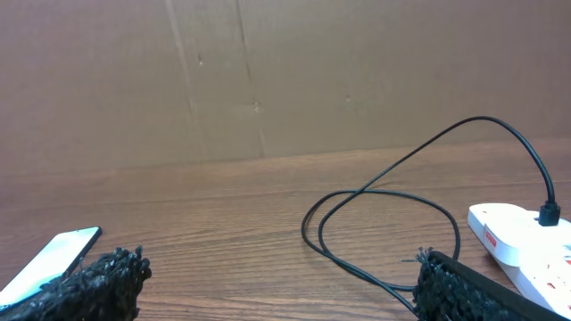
range to the connector from gripper tips: 295 millimeters
the power strip L/R: Right
